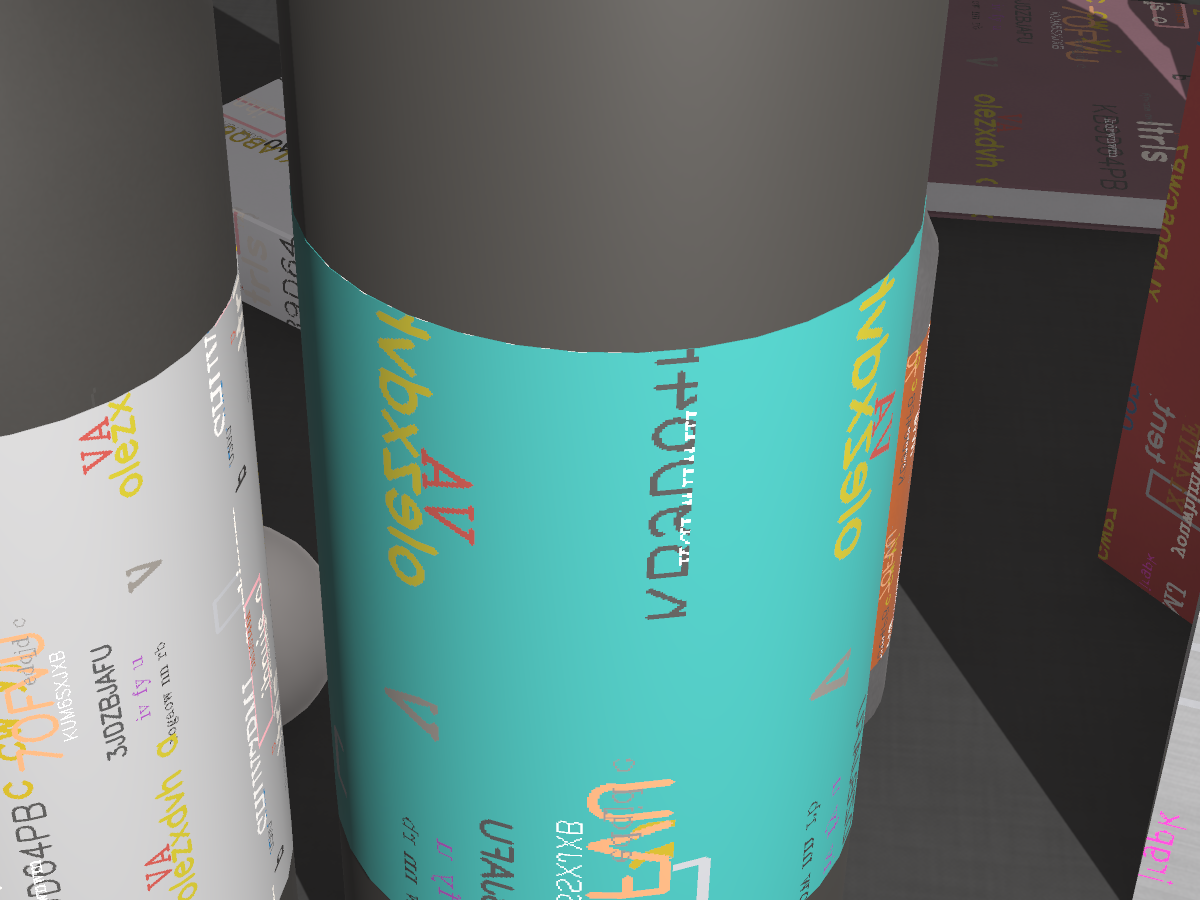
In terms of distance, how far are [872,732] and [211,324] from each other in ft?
0.667

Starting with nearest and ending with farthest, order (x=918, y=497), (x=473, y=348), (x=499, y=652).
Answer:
(x=473, y=348)
(x=499, y=652)
(x=918, y=497)

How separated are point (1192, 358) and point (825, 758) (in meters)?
0.151

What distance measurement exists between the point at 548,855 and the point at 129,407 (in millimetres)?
97

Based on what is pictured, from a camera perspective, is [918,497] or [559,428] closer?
[559,428]

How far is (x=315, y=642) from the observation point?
16.48 inches

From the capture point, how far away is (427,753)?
32.1 cm

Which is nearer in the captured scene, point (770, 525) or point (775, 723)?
point (770, 525)

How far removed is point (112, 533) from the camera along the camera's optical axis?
0.915 ft

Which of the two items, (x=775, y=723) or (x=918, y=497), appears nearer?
(x=775, y=723)

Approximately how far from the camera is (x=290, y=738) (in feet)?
1.431

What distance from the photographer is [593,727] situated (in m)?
0.307

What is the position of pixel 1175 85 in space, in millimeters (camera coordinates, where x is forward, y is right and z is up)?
(647, 170, 108)

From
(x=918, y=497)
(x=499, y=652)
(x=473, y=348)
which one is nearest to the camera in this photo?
(x=473, y=348)

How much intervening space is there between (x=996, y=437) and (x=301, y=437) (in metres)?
0.165

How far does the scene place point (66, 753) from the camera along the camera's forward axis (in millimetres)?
294

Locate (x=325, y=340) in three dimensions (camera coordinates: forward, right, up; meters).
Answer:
(0.295, -0.037, 0.015)

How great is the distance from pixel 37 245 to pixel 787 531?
0.106 meters

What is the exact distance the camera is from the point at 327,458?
30.9 cm

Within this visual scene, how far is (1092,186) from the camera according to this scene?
597mm

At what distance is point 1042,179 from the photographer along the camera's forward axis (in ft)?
1.969

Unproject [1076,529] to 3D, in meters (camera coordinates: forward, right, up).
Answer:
(0.494, 0.107, -0.018)

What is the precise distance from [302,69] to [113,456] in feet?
0.176
